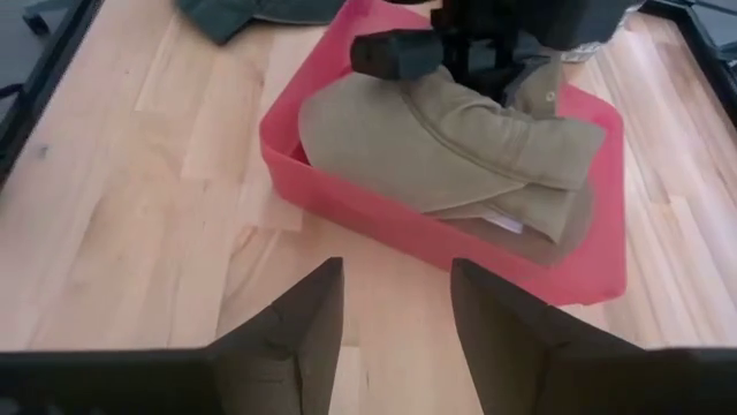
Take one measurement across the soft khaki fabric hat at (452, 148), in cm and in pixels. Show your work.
Real size: about 18.2 cm
Endpoints: (313, 96), (575, 194)
Size in pixels = sqrt((575 - 313)^2 + (194 - 96)^2) = 280 px
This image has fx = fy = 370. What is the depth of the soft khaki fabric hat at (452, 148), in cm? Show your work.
Distance from the camera = focal length * real size / size in pixels = 370 * 18.2 / 280 = 24.1 cm
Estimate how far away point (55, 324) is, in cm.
22.0
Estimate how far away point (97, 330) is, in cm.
22.3
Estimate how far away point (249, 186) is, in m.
0.288
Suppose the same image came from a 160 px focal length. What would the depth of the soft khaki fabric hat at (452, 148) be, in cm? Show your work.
Distance from the camera = focal length * real size / size in pixels = 160 * 18.2 / 280 = 10.4 cm
